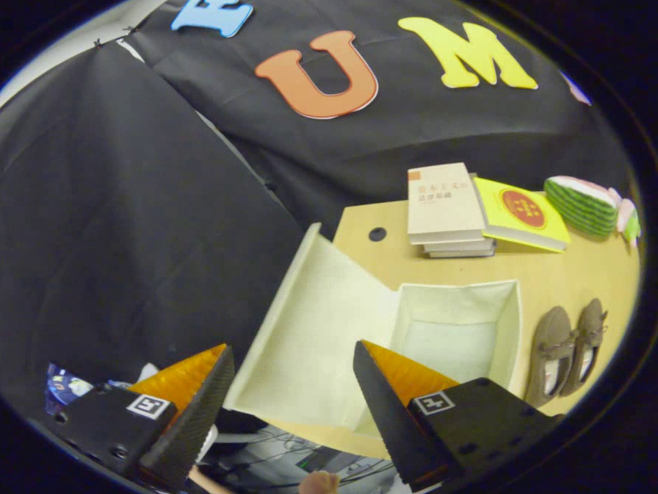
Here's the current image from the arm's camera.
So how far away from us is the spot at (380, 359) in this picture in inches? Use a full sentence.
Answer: The spot at (380, 359) has a depth from the camera of 4.7 inches.
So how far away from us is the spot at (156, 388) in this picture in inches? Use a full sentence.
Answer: The spot at (156, 388) has a depth from the camera of 2.6 inches.
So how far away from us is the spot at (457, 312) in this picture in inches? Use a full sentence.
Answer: The spot at (457, 312) has a depth from the camera of 14.1 inches.
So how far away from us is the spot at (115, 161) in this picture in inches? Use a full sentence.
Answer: The spot at (115, 161) has a depth from the camera of 18.3 inches.
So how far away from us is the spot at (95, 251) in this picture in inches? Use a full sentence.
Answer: The spot at (95, 251) has a depth from the camera of 17.7 inches.
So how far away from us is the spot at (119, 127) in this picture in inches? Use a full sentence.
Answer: The spot at (119, 127) has a depth from the camera of 17.3 inches.
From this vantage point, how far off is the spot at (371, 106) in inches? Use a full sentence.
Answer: The spot at (371, 106) lies at roughly 22.4 inches from the camera.
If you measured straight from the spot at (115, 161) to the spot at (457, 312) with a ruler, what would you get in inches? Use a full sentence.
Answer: In the real scene, the spot at (115, 161) and the spot at (457, 312) are separated by 39.5 inches, point to point.
